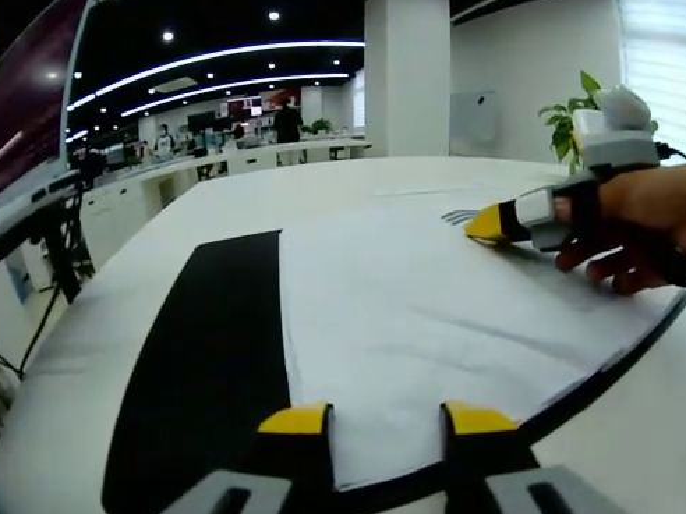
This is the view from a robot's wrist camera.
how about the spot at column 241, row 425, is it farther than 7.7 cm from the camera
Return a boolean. True
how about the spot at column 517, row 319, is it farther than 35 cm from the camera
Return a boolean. False
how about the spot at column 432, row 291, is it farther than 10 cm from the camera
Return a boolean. True
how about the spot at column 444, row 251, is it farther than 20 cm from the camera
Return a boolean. True
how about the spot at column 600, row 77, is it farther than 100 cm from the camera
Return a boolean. True
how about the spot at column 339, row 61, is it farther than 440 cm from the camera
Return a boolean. True
